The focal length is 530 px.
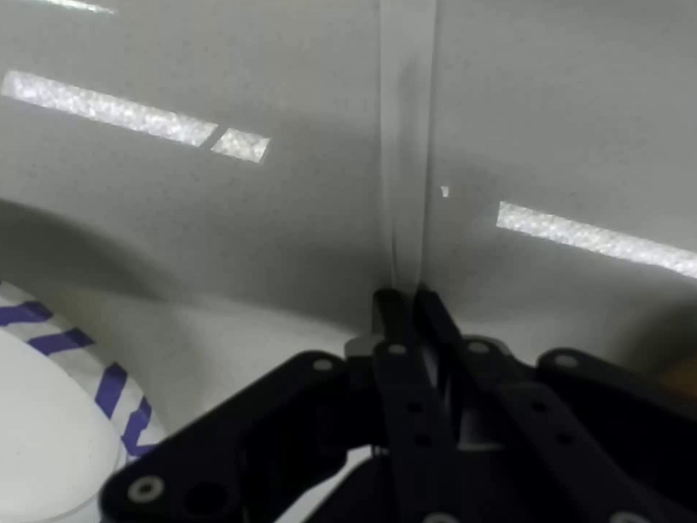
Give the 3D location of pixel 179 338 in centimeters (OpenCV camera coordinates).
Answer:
(-5.6, 2.5, 17.2)

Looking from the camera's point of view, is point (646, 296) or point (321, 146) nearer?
point (321, 146)

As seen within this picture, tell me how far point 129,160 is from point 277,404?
0.09m

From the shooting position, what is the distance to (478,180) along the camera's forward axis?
0.524 ft

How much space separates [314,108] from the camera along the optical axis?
0.15 m

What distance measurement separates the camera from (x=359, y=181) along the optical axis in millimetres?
157

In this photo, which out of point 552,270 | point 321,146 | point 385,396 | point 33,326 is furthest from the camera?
point 552,270

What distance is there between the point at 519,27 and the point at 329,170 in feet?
0.20

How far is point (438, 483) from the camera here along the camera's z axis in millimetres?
78

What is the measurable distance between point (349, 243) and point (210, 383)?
0.07 meters

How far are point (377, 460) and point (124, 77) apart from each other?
0.12 metres

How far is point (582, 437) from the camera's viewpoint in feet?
0.30

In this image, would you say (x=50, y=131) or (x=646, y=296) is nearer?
(x=50, y=131)

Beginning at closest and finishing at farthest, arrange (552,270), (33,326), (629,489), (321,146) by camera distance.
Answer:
(629,489) < (33,326) < (321,146) < (552,270)

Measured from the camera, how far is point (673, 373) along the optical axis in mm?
174

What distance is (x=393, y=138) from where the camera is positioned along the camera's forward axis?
0.500 feet

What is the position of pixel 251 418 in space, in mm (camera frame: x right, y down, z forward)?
(-19, 30, 101)

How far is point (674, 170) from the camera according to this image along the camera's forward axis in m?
0.16

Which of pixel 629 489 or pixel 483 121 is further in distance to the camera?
pixel 483 121

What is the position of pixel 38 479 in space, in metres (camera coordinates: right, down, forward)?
(-0.113, 0.079, 0.187)

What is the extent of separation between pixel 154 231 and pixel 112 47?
52 millimetres

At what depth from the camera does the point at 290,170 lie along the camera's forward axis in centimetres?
15.4

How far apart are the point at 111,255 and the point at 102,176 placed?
0.03m
